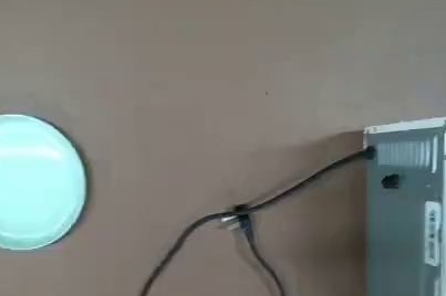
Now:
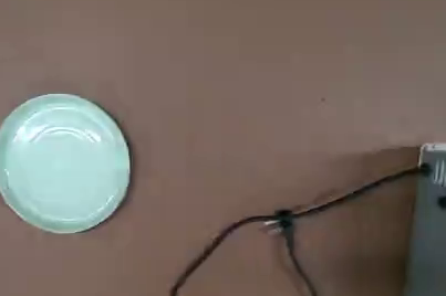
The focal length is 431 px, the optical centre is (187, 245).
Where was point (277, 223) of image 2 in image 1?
[234, 219]
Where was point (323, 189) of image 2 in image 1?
[276, 180]
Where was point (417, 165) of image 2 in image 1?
[363, 148]
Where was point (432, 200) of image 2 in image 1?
[378, 180]
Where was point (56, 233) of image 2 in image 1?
[19, 250]
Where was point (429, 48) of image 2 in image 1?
[361, 34]
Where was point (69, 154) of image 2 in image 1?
[23, 171]
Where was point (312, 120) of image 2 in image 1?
[257, 115]
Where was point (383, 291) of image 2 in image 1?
[346, 273]
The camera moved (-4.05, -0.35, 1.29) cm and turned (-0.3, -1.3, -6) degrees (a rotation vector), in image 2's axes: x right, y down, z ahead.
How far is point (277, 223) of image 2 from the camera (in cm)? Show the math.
In image 1: (234, 219)
Lens distortion: small
Without the rotation = (234, 219) rotated by (0.3, 1.3, 6) degrees = (247, 222)
Shift in x = 247 - 277 = -30 px
Pixels from centre = 247 - 187 = 60 px
Depth = (focal length * move right - pixels from centre * move ahead) / shift = (431 * (-4.05) - 60 * 1.29) / (-30) = (-1745.55 - 77.4) / (-30) = -1822.95 / (-30) = 60.8 cm
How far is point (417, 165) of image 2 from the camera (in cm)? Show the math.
In image 1: (363, 148)
Lens distortion: small
Without the rotation = (363, 148) rotated by (0.3, 1.3, 6) degrees = (384, 164)
Shift in x = 384 - 417 = -33 px
Pixels from centre = 384 - 187 = 197 px
Depth = (focal length * move right - pixels from centre * move ahead) / shift = (431 * (-4.05) - 197 * 1.29) / (-33) = (-1745.55 - 254.13) / (-33) = -1999.68 / (-33) = 60.6 cm
